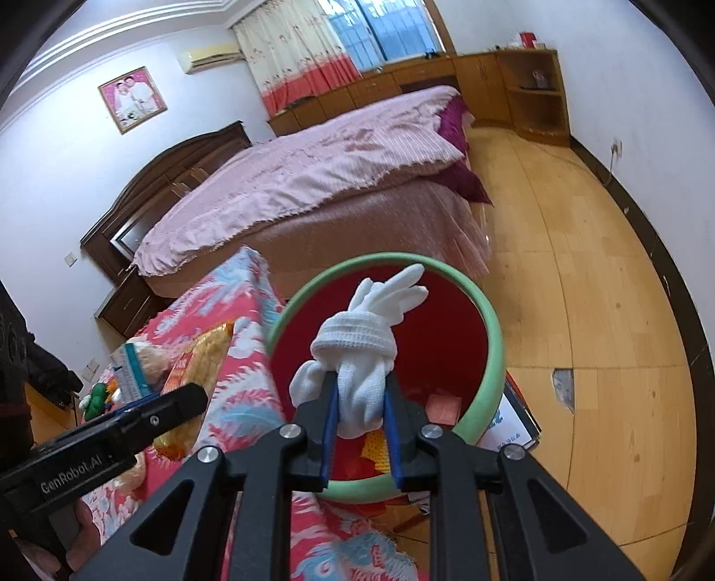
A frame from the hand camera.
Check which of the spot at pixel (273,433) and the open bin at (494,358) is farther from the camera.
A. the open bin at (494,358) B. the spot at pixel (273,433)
A. the open bin at (494,358)
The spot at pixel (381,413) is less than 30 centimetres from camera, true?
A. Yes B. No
A. Yes
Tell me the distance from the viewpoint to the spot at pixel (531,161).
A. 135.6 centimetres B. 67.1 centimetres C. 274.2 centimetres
A. 135.6 centimetres
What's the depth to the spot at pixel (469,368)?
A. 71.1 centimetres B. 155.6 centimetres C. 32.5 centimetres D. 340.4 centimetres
C. 32.5 centimetres
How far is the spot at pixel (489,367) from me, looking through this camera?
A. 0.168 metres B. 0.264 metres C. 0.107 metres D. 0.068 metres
A. 0.168 metres
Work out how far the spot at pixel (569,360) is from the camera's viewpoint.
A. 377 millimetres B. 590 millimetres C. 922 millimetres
B. 590 millimetres
